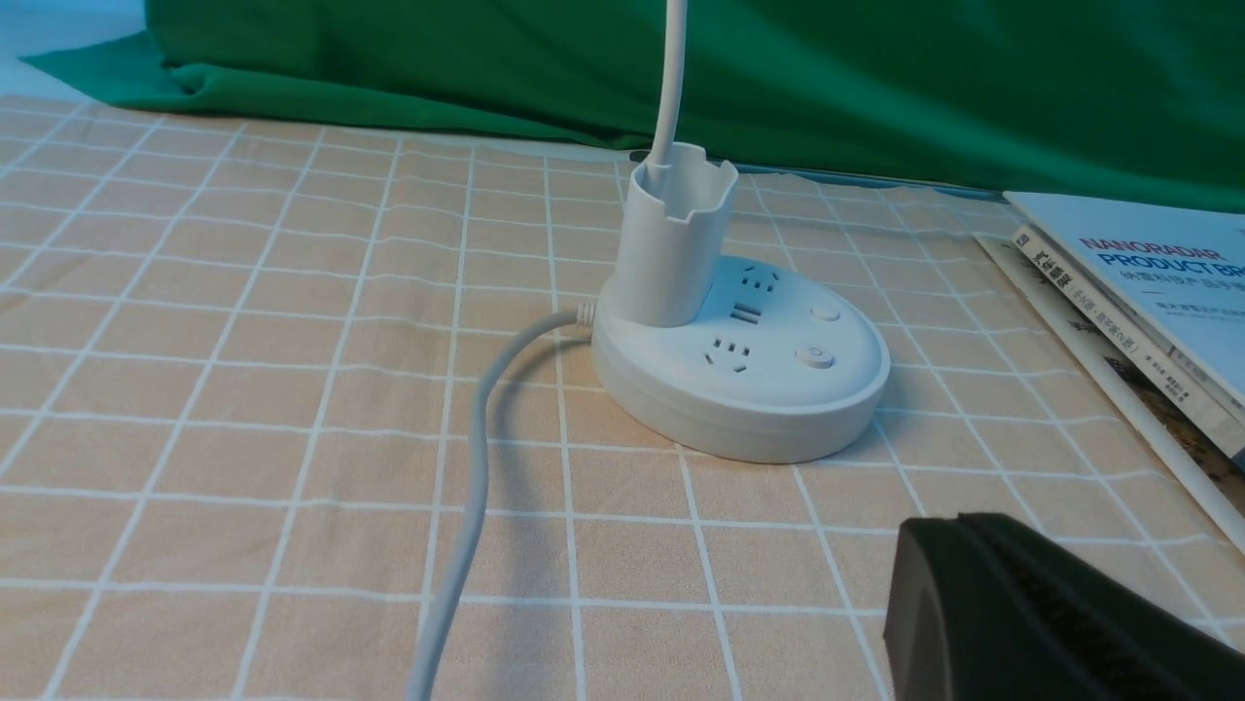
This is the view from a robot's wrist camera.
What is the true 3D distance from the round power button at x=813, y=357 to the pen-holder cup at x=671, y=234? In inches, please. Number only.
3.2
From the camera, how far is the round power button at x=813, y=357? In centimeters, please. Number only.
36.5
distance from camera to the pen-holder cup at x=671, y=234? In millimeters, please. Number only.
342
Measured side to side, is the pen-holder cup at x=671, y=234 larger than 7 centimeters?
no
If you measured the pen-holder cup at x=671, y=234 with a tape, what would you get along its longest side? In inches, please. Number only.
3.0
